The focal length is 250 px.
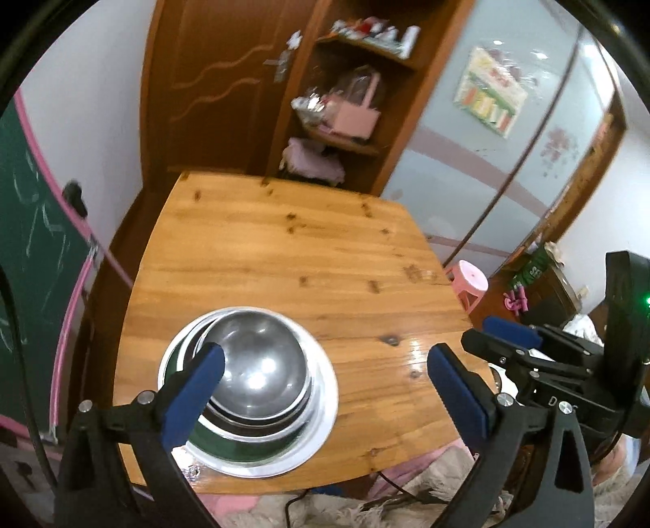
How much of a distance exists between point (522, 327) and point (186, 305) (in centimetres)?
41.4

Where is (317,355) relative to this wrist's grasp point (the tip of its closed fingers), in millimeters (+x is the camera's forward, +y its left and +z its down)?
(199, 8, 74)

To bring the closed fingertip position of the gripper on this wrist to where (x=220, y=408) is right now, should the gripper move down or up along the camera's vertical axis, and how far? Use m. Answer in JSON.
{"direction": "down", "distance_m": 0.081}

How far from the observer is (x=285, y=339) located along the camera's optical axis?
9.84 inches

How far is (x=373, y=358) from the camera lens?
37.4 cm

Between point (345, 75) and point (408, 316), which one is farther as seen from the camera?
point (345, 75)

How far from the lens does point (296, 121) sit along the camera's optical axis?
4.098ft

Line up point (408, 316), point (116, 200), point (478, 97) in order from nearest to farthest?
point (408, 316), point (478, 97), point (116, 200)

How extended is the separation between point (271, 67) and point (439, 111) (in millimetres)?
898

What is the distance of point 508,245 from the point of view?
1578mm

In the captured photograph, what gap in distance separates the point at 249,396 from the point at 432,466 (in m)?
0.307

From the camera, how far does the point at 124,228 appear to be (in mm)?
1086

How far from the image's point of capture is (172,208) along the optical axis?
1.468 ft

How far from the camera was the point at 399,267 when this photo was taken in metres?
0.541

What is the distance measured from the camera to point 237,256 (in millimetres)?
423

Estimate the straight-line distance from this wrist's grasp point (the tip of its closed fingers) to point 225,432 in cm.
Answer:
14.9

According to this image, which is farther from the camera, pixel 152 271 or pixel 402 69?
pixel 402 69

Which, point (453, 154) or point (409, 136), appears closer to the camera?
point (409, 136)

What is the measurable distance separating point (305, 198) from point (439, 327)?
0.431m

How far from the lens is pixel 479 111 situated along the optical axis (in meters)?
0.728

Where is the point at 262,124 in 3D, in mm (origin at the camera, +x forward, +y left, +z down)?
(1239, 355, -886)

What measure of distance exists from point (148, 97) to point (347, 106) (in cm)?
114.1

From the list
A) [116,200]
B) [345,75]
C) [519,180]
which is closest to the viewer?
[345,75]

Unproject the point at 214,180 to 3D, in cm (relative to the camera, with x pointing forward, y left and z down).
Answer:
(54.7, 27.0, -23.5)

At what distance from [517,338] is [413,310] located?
12.01 inches

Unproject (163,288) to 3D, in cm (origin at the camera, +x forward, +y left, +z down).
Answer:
(33.6, 25.0, 2.1)

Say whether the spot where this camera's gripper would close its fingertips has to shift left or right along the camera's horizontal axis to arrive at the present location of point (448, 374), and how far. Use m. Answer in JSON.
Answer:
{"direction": "right", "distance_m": 0.052}
